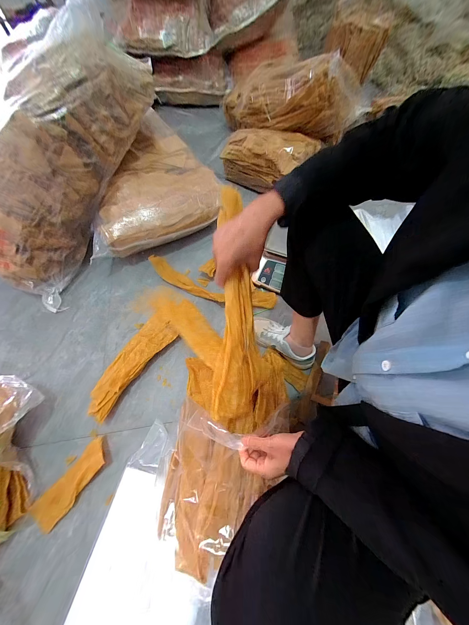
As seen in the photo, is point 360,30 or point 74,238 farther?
point 360,30

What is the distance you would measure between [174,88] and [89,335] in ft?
5.165

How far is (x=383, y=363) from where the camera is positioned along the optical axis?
9.37 inches

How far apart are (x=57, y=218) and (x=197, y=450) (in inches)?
32.12

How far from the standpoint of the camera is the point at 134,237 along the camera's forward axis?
74.0 cm

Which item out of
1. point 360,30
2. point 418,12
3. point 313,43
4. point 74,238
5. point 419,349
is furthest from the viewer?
point 313,43

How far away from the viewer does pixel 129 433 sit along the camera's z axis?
604 millimetres

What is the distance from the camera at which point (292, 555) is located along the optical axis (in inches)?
9.58

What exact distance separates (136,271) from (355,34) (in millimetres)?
1347

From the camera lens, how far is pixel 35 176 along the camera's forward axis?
61.7 centimetres

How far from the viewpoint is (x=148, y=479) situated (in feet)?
1.814

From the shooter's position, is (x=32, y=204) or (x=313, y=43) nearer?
(x=32, y=204)

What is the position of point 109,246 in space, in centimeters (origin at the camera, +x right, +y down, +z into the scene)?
(-43.2, -23.0, 73.4)

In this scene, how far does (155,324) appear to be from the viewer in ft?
2.285

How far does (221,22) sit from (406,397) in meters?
1.921

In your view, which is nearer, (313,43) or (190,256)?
(190,256)

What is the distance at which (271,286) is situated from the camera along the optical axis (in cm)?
78.8

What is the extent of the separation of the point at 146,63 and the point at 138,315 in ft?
2.639

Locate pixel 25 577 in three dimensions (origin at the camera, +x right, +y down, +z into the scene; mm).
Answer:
(-468, 593, 474)

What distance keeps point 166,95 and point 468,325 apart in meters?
1.825

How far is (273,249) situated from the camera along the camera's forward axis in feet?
2.428

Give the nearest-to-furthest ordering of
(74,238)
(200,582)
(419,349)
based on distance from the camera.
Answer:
(419,349), (200,582), (74,238)

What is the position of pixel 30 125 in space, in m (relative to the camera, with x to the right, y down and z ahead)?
(-0.544, -0.497, 0.564)
